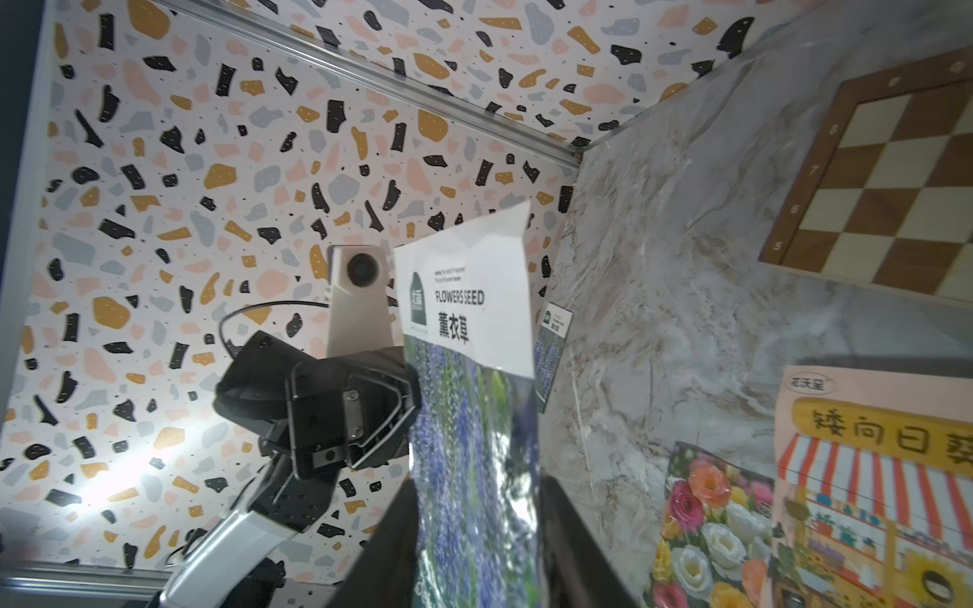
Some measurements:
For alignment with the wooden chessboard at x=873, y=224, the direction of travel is right.
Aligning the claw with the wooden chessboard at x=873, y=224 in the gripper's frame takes 22.5 centimeters right and 3.7 centimeters up.
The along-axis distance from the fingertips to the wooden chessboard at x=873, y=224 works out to 13.3 centimeters.
